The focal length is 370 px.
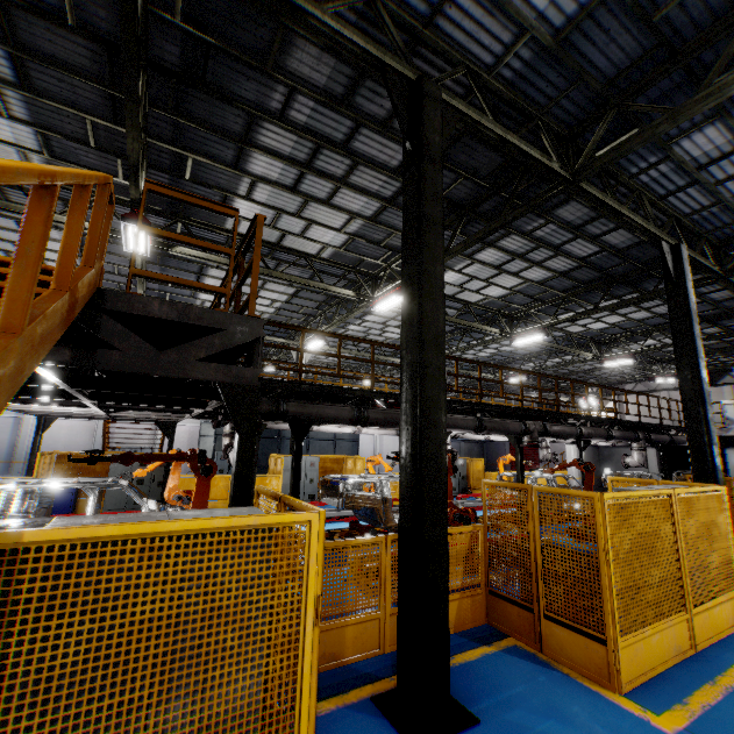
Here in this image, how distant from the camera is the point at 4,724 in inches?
76.8

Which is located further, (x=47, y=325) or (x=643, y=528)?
(x=643, y=528)

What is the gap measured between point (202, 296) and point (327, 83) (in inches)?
482

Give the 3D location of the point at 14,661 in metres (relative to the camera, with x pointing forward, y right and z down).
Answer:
(1.94, -1.84, 1.54)

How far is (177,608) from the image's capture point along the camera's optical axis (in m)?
2.41

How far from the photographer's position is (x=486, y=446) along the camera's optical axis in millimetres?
46700

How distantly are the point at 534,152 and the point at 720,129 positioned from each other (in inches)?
163

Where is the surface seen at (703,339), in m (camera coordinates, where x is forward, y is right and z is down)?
(17.38, 15.73, -1.30)

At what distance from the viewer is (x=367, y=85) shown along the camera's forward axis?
680 centimetres

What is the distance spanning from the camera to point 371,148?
27.0 ft

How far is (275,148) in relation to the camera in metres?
8.31

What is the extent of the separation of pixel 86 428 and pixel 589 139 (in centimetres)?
3297

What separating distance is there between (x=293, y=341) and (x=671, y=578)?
17507 millimetres

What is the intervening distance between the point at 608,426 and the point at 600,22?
45.5 ft

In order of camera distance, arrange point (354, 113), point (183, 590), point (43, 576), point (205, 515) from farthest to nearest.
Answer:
1. point (354, 113)
2. point (205, 515)
3. point (183, 590)
4. point (43, 576)

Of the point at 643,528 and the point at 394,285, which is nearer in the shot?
the point at 643,528

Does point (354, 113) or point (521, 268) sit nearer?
point (354, 113)

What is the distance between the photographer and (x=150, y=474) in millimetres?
14356

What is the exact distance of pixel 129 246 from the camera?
32.2 feet

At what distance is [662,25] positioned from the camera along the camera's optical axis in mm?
5701

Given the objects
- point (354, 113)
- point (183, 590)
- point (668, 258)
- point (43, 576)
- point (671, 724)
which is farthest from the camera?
point (668, 258)

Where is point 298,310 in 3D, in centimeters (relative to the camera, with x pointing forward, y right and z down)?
(1824, -335, -278)

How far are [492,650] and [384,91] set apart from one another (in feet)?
30.7
